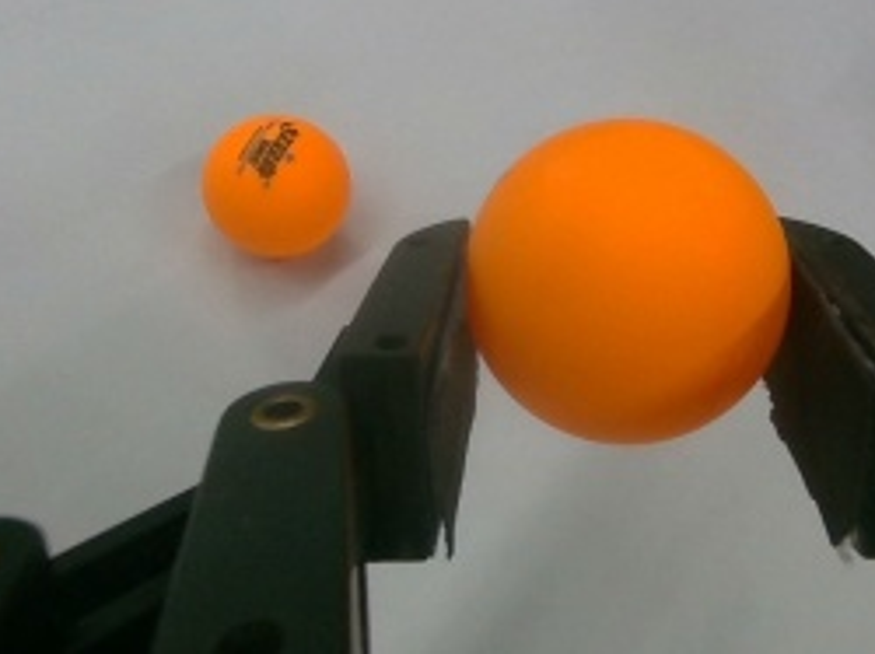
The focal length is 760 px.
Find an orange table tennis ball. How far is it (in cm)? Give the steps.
Location: (631, 288)
Edge pixels: (630, 120), (630, 442)
Apparent size = 442 - 120 = 322 px
True size ~ 3.3 cm
Depth = focal length * true size / apparent size = 760 * 3.3 / 322 = 7.8 cm
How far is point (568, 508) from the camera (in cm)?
20.4
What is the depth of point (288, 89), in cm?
26.4
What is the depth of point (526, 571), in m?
0.192
